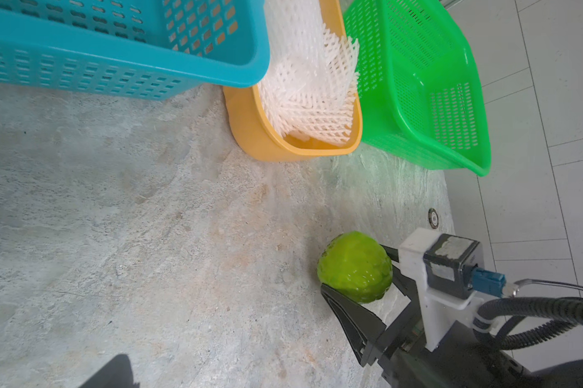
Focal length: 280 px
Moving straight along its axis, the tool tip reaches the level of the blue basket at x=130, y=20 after 8.7 inches.
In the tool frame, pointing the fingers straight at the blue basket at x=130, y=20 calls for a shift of 4.6 inches to the left and 4.4 inches up.
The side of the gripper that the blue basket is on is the left.
